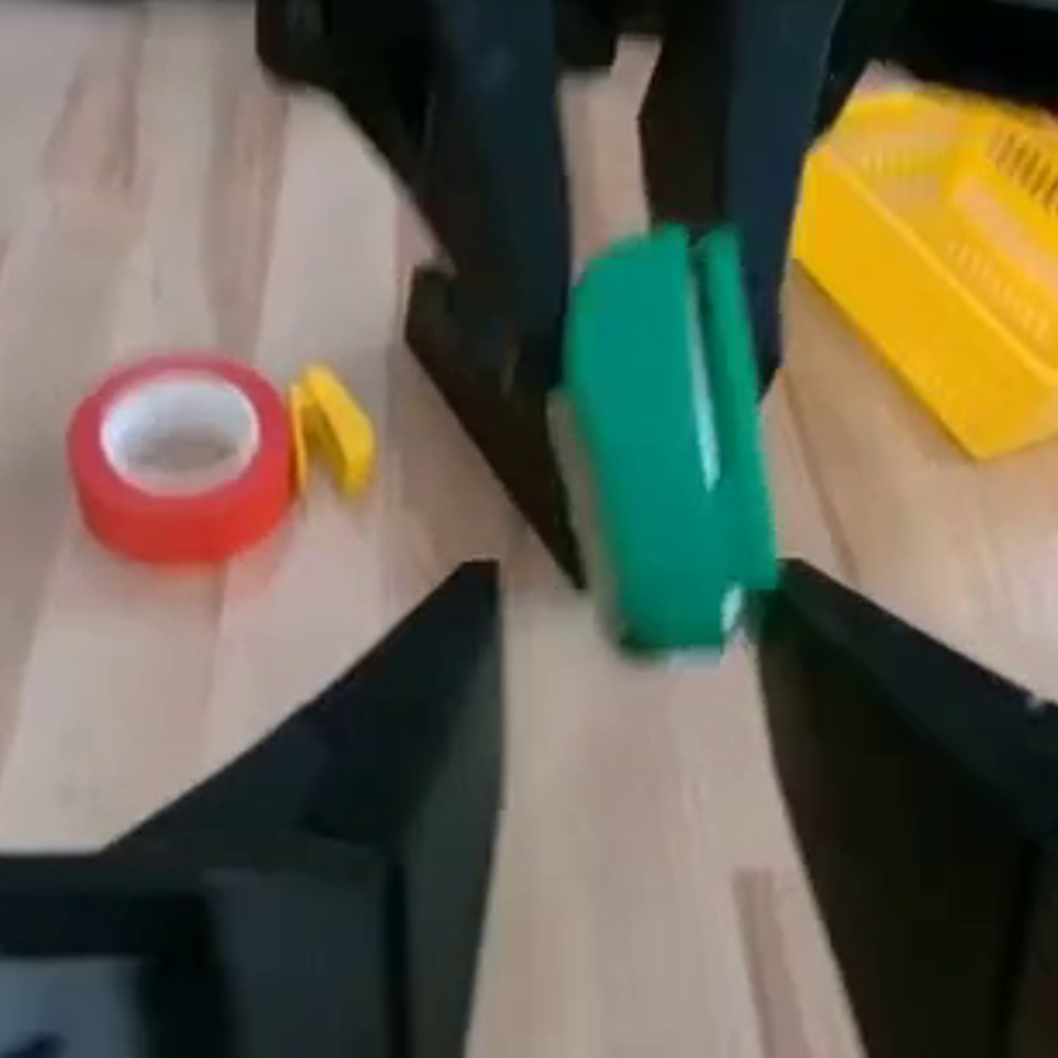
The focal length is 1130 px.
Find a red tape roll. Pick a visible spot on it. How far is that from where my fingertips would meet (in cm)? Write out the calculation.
Where the fingertips would meet: pixel (655, 629), depth ≈ 10.9 cm
Red tape roll: pixel (177, 508), depth ≈ 30.0 cm
Forward = object depth − fingertip depth = 30.0 − 10.9 = 19.1 cm
Right of the fingertips ≈ -10.9 cm
Down from the fingertips ≈ 0.0 cm
Total distance = √(forward² + right² + down²) = √(19.1² + (-10.9)² + 0.0²) = 22.0 cm
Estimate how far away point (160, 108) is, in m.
0.456
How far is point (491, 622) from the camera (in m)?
0.091
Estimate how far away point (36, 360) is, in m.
0.356
